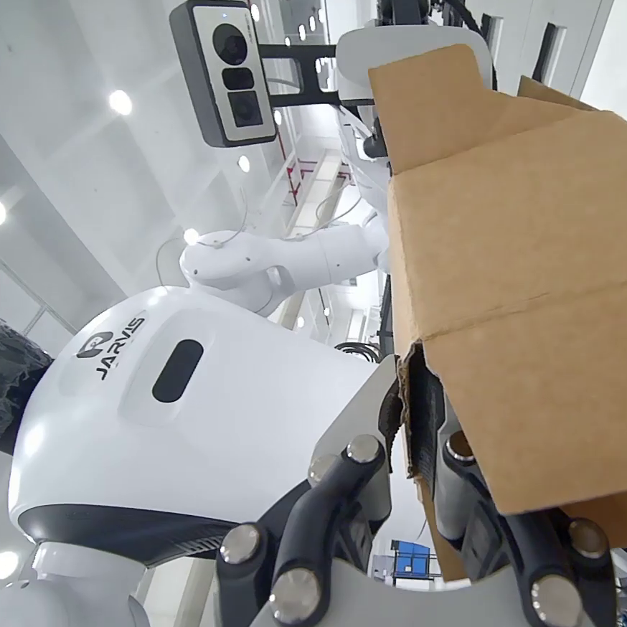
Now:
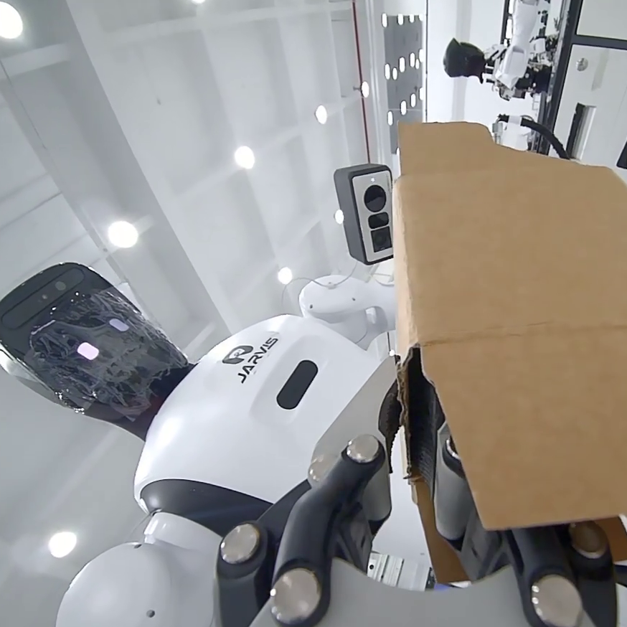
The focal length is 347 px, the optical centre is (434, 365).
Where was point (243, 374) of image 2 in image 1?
[103, 369]
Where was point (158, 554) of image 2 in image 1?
[50, 591]
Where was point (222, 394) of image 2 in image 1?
[83, 396]
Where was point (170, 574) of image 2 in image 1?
[66, 610]
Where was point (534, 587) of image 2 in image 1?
on the gripper
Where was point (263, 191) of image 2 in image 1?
[149, 142]
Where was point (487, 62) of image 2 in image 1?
out of view
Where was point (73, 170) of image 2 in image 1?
out of view
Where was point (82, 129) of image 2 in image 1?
out of view
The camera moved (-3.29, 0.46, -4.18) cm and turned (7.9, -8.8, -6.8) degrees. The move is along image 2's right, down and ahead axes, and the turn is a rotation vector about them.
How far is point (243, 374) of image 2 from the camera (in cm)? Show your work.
Same point in image 1: (103, 369)
Lens distortion: too large to triangulate
Depth ≈ 36.8 cm
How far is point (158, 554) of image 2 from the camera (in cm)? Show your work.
Same point in image 1: (50, 591)
Lens distortion: too large to triangulate
Depth ≈ 31.3 cm
